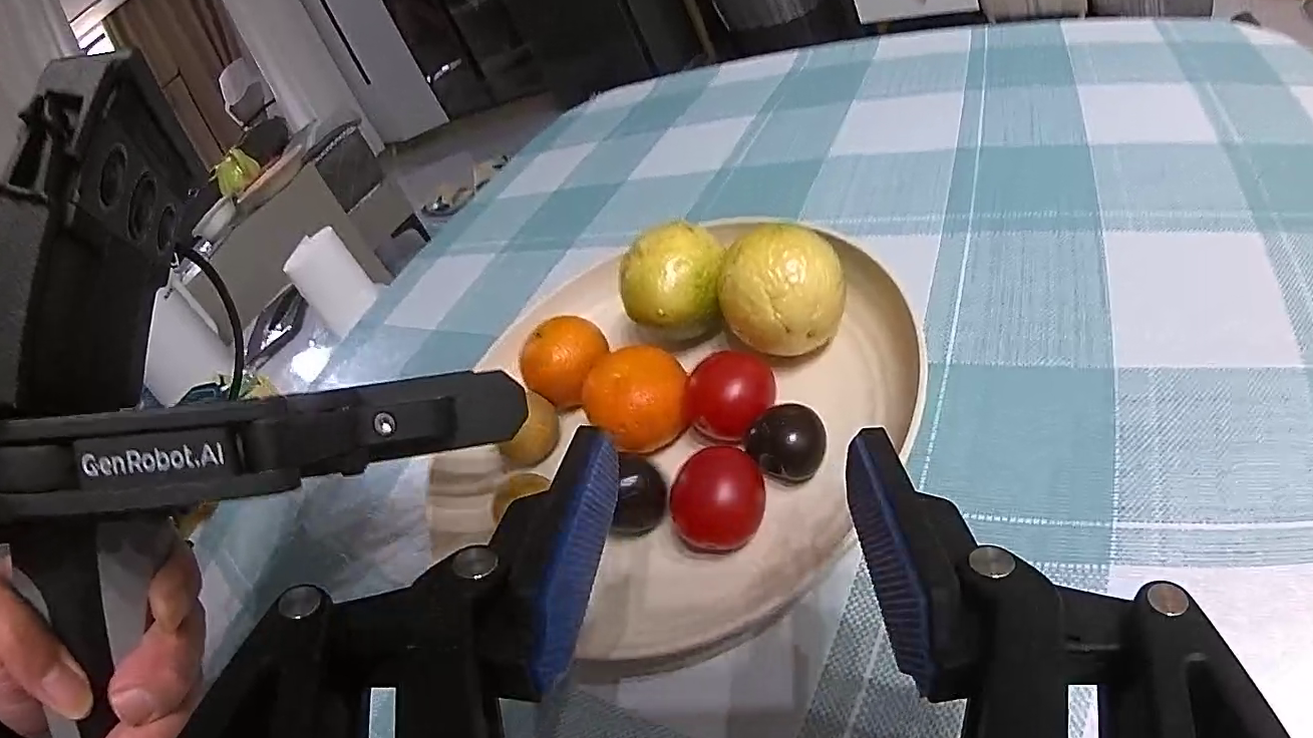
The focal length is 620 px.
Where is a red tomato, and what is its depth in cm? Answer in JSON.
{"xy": [715, 500], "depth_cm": 17.2}
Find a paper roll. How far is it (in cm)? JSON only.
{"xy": [320, 269], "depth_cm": 54.0}
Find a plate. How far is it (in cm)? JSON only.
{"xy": [665, 600], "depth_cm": 17.6}
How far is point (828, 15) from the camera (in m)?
1.71
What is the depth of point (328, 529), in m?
0.26
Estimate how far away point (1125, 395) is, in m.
0.17
